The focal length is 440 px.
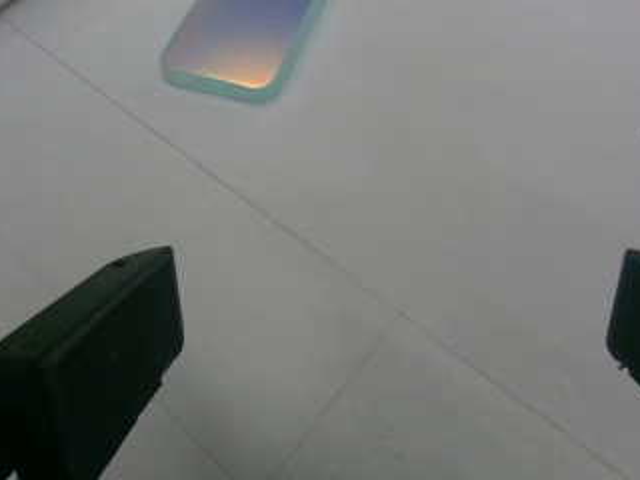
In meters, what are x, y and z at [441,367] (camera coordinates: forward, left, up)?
(0.176, -0.050, -0.052)

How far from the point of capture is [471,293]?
0.186 metres

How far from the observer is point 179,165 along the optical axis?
0.236m

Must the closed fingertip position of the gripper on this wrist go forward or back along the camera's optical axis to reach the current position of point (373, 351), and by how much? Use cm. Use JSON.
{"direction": "forward", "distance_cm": 7.2}

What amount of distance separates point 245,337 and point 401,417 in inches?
2.92

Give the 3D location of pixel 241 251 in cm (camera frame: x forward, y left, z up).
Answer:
(21.0, 3.7, -0.5)

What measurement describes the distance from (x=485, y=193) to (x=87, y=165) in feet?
0.687

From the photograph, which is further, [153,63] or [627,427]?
[153,63]

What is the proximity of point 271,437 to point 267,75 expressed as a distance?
18.9 cm

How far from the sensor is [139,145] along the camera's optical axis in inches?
9.63

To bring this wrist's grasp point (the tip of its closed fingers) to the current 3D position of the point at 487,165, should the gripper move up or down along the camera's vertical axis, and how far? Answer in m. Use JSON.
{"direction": "up", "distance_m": 0.043}

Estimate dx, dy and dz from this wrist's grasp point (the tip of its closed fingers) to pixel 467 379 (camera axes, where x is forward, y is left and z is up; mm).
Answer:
(61, -42, -50)

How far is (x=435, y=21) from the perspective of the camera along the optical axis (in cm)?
25.1

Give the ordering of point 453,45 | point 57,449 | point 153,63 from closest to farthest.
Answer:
point 57,449 → point 453,45 → point 153,63

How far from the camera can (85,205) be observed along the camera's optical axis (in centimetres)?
23.4

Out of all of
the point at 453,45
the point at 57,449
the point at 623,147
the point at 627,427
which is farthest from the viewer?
the point at 453,45

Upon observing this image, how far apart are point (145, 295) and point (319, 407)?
11.7 cm

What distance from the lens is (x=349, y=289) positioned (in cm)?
19.5

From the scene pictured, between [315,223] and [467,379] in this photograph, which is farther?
[315,223]

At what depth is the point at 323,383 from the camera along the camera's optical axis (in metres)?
0.181

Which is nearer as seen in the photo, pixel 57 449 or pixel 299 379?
pixel 57 449

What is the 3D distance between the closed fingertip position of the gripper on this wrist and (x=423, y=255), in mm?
89

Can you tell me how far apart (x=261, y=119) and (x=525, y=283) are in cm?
15.8

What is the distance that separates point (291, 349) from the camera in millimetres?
189

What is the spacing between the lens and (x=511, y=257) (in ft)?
0.620

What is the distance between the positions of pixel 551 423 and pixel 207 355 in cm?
14.3

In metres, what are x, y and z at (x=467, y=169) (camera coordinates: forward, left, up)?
(0.209, -0.073, 0.035)
